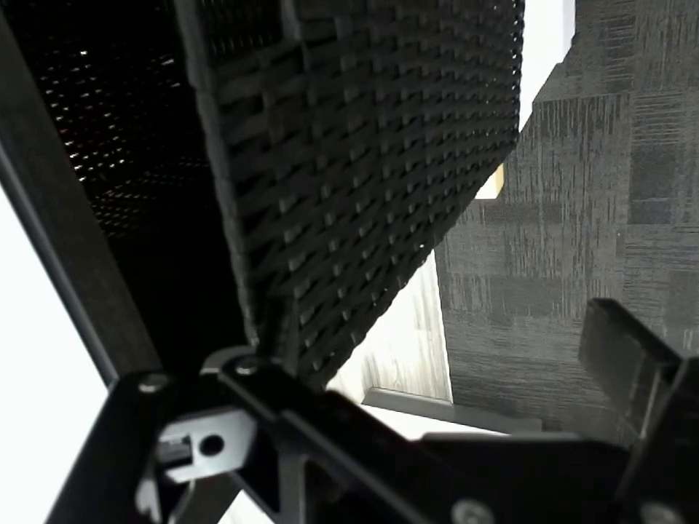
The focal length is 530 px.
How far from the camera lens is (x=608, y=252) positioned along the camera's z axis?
133.1 centimetres

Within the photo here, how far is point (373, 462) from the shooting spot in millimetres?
82

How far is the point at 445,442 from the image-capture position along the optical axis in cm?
9.8

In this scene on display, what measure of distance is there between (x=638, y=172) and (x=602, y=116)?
0.152 m

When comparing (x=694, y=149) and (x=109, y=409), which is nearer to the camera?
(x=109, y=409)

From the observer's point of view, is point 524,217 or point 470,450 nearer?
point 470,450

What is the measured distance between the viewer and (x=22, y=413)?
14.4cm

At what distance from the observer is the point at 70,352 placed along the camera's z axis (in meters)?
0.152

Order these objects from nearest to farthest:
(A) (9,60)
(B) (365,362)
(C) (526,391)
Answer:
(A) (9,60) < (C) (526,391) < (B) (365,362)

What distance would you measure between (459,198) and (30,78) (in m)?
0.245

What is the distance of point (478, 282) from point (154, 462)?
149.2 centimetres

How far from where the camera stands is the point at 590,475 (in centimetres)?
8.8

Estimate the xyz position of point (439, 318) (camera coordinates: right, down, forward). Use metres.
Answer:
(0.276, 0.173, 1.644)

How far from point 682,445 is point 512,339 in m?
1.557

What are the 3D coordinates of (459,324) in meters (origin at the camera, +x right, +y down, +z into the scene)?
(0.334, 0.189, 1.625)

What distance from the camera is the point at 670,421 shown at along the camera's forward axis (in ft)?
0.306

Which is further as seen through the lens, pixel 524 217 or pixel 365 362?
pixel 365 362

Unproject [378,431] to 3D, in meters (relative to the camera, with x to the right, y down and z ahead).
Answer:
(0.005, 0.028, 0.089)

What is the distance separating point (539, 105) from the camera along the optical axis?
1.238 m

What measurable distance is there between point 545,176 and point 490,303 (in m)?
0.409

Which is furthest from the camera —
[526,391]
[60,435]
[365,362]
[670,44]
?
[365,362]

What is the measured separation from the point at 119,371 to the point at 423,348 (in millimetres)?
1622

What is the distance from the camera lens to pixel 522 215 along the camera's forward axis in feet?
4.532
